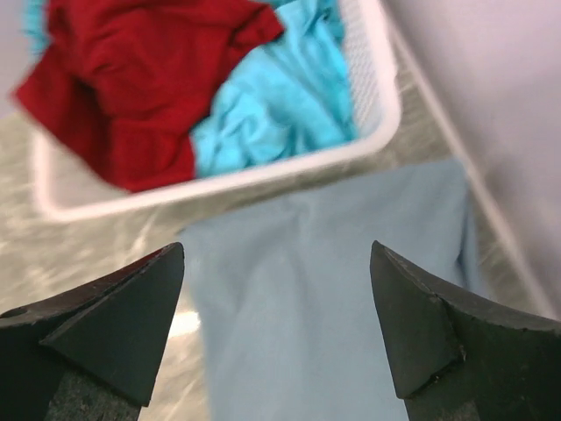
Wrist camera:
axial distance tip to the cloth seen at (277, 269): 8.1 centimeters
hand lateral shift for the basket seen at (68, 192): Left by 21.6 centimeters
